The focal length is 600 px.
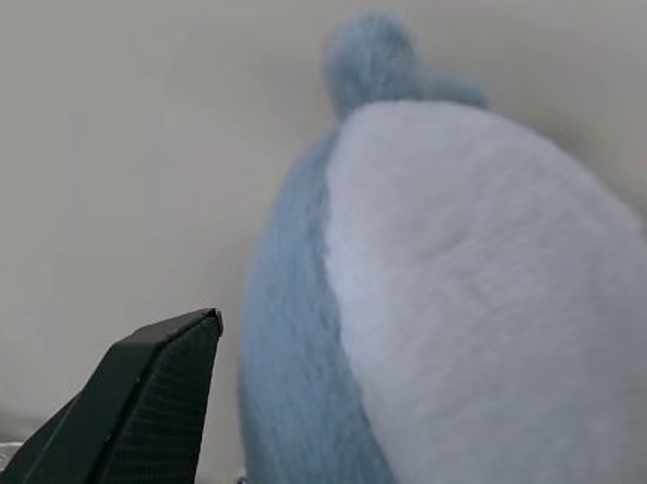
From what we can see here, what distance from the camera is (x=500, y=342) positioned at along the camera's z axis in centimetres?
6.5

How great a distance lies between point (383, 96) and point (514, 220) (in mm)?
33

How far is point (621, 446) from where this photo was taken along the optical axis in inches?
2.48

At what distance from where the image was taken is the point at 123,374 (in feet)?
0.24

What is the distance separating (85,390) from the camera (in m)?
0.07

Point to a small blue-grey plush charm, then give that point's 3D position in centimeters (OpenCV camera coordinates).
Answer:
(480,369), at (1.7, 1.4, 6.4)

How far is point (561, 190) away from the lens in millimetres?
74

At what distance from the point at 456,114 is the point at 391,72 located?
0.02 metres

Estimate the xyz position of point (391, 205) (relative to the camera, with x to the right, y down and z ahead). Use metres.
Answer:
(0.008, -0.004, 0.073)

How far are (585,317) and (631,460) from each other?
16 millimetres

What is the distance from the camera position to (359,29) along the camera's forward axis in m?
0.10

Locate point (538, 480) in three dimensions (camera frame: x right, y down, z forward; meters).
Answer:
(0.023, 0.025, 0.060)

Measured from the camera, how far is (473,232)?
0.231 ft

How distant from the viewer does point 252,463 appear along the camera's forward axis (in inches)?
3.05
